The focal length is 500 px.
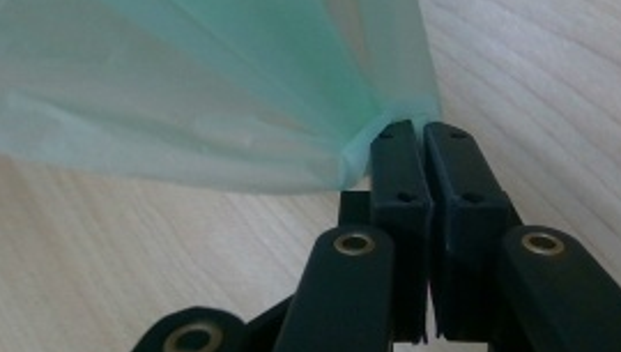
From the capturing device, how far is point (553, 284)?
61 mm

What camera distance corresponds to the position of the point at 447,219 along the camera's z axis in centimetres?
7.7

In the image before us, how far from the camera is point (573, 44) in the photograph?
0.15 m

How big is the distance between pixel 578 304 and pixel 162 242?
0.15 meters

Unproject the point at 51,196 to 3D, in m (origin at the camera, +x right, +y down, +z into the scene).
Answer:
(-0.099, 0.007, 0.204)

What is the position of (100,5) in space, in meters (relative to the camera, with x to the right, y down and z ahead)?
(-0.076, -0.062, 0.187)

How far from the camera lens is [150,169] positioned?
0.615 feet

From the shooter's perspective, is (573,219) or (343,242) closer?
(343,242)

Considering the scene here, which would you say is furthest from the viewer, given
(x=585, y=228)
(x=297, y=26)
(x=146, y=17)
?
(x=146, y=17)

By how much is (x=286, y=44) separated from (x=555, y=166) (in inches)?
3.60

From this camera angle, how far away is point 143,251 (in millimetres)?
184

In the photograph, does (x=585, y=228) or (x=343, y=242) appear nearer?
(x=343, y=242)

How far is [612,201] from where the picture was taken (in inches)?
5.29

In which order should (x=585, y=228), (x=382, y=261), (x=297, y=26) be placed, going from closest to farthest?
(x=382, y=261)
(x=585, y=228)
(x=297, y=26)

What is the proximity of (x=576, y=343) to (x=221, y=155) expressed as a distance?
0.14m

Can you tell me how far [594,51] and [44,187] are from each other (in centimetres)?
20.5

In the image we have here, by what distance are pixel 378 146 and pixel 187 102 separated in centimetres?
9.4

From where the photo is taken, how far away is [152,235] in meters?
0.18

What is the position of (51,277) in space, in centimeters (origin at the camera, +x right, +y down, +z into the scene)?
(-9.3, 3.6, 19.5)

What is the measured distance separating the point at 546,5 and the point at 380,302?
0.14m

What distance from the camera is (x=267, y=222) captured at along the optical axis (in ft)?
0.56

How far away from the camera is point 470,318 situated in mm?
79
